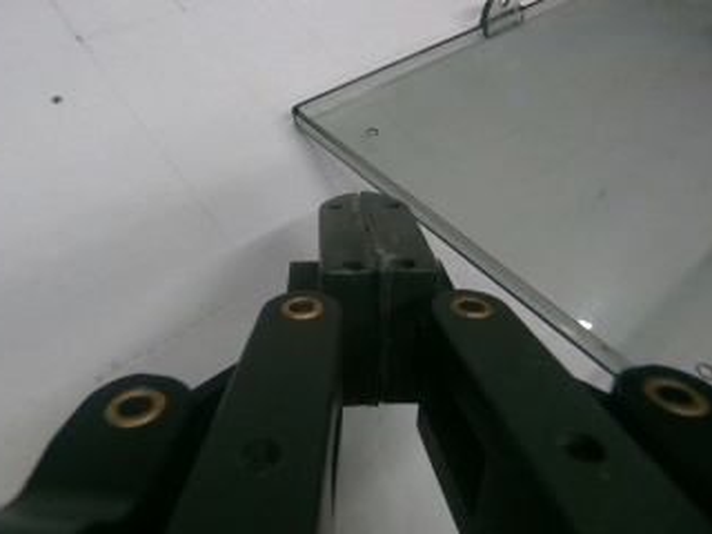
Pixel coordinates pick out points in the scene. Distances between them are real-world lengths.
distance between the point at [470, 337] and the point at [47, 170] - 10.0 cm
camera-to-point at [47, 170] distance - 10.7 cm
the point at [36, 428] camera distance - 8.5 cm
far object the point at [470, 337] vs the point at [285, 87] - The point at [285, 87]
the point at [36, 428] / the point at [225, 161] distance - 7.1 cm
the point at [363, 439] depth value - 10.1 cm
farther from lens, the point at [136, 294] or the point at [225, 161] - The point at [225, 161]
